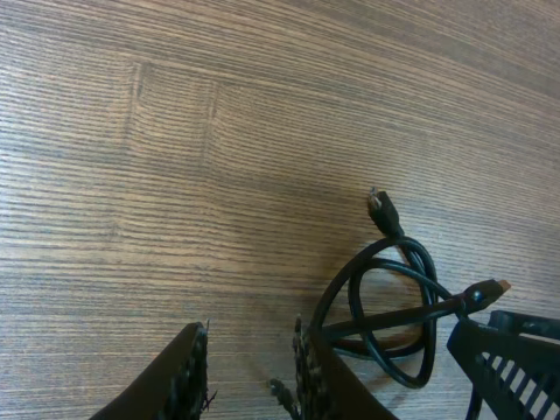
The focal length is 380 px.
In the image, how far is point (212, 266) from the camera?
18.4cm

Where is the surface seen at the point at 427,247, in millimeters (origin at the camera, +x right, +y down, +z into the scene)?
(90, 23, 237)

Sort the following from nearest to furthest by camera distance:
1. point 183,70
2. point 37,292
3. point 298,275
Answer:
point 37,292 → point 183,70 → point 298,275

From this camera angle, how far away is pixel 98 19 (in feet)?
0.539

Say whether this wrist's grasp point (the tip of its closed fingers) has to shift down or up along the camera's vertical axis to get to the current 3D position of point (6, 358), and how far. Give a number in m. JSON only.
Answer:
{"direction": "down", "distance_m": 0.028}

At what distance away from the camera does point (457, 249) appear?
0.247 meters

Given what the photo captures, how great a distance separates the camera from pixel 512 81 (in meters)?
0.268

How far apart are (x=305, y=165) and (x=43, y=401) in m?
0.164

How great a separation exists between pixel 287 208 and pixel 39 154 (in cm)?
11.8

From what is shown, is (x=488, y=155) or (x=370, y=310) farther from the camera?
(x=488, y=155)

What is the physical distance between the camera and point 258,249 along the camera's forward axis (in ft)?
0.635

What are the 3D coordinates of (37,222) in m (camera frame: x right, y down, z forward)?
(-0.103, 0.005, 0.154)

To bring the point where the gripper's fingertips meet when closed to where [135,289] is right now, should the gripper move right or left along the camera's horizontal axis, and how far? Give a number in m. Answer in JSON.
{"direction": "left", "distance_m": 0.059}

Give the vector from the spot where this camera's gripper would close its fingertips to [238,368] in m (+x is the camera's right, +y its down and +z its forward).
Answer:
(-0.014, 0.046, 0.094)

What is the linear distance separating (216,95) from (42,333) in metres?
0.134

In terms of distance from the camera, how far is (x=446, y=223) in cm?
24.3

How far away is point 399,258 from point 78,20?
207 mm

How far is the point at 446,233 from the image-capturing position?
0.243 metres

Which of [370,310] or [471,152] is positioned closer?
[370,310]

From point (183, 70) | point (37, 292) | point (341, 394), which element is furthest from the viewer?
point (183, 70)

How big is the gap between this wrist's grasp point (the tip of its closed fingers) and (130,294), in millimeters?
96

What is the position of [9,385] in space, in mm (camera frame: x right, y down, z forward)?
(-113, 73, 149)

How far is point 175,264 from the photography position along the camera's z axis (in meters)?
0.177

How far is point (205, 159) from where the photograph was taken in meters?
0.183

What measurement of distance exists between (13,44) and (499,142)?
28.3 centimetres

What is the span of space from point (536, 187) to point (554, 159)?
2.9 cm

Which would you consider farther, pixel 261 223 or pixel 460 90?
pixel 460 90
